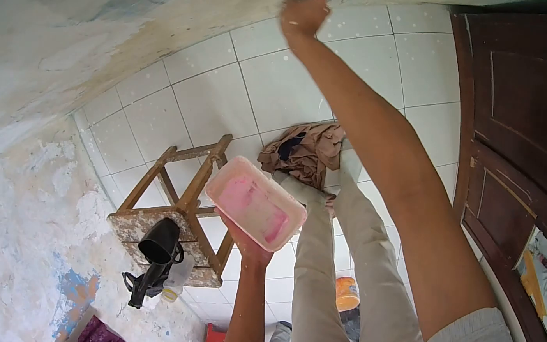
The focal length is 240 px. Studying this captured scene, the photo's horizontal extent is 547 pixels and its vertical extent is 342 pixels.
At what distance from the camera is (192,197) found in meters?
0.609

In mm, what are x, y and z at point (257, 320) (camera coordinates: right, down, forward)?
(-30, 282, 390)

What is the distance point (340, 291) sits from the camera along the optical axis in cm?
124.3

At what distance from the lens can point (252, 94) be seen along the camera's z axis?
891 mm

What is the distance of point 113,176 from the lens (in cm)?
115.9

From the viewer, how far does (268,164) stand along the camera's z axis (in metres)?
1.000

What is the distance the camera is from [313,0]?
0.974 feet

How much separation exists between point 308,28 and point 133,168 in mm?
1160

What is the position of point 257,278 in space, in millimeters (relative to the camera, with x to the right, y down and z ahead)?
(-32, 214, 446)

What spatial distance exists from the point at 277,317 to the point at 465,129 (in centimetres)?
184.2

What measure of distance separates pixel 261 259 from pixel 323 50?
1.279 feet

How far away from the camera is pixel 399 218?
0.225 m

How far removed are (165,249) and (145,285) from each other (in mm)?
119

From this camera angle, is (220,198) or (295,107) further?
(295,107)

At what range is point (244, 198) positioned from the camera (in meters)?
0.509

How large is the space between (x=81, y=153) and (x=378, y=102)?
1445 millimetres

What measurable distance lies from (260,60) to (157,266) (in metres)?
0.759

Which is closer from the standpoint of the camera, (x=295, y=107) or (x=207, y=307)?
(x=295, y=107)

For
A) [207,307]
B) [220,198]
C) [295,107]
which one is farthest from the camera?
[207,307]

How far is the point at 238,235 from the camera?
1.485 feet

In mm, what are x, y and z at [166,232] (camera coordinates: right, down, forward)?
(-251, 142, 510)

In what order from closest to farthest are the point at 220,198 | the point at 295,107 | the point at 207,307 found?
the point at 220,198 → the point at 295,107 → the point at 207,307
